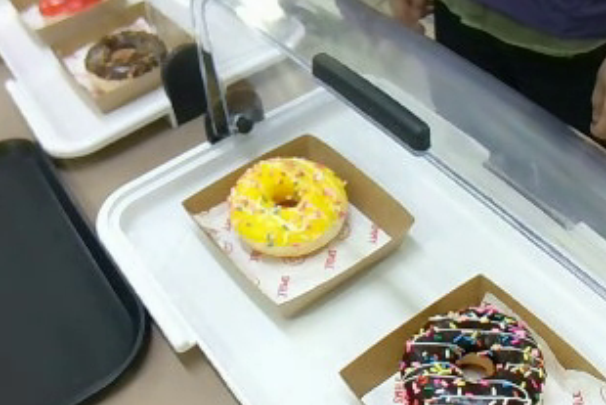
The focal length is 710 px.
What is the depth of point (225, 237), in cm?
59.4
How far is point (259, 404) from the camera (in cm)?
49.8
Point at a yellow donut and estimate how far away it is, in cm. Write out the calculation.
Position in the image: (288, 202)
Endpoints: (229, 207), (346, 207)
Size in pixels = 346 - 229 = 117 px
True size ≈ 9.4 cm
Depth = focal length × true size / size in pixels = 710 × 9.4 / 117 = 57.0 cm
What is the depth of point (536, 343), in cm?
47.3
